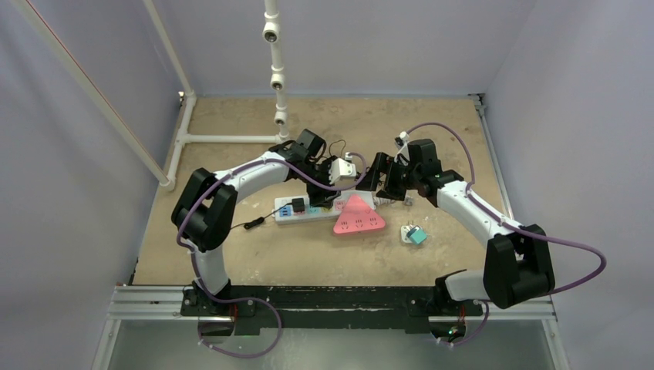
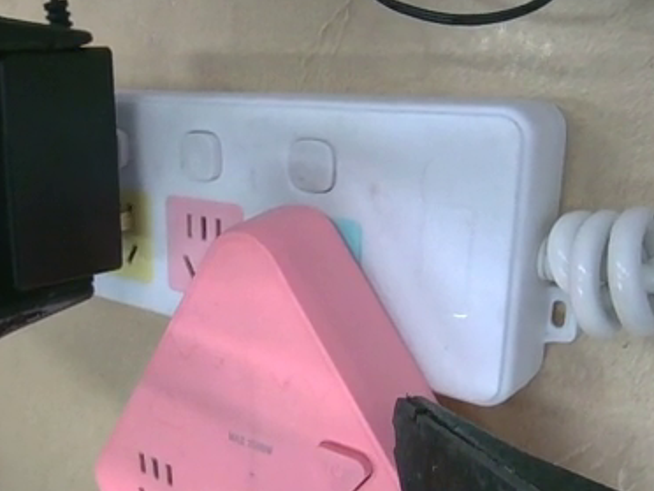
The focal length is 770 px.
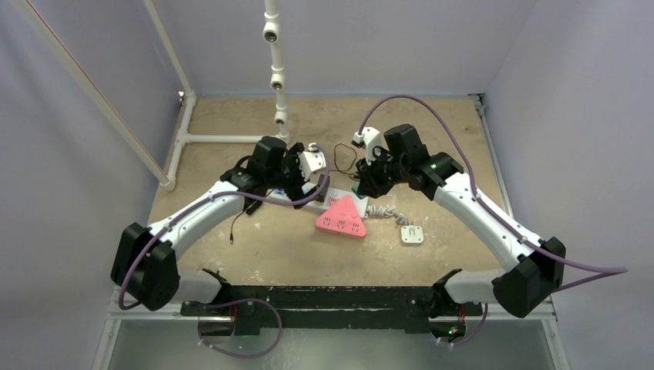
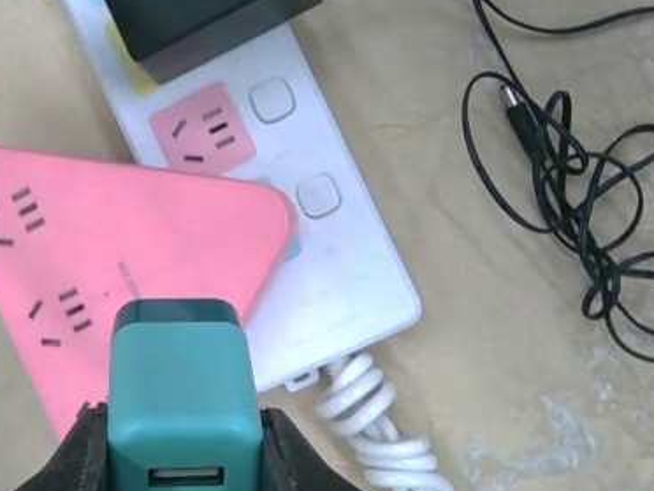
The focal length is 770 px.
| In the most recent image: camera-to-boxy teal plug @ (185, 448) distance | 10.5 centimeters |
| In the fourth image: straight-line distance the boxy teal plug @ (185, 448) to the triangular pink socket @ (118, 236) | 18.0 centimeters |
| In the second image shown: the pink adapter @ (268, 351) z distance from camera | 20.5 centimeters |
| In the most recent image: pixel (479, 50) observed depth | 33.7 centimeters |
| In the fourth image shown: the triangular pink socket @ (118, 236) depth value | 27.3 centimeters |
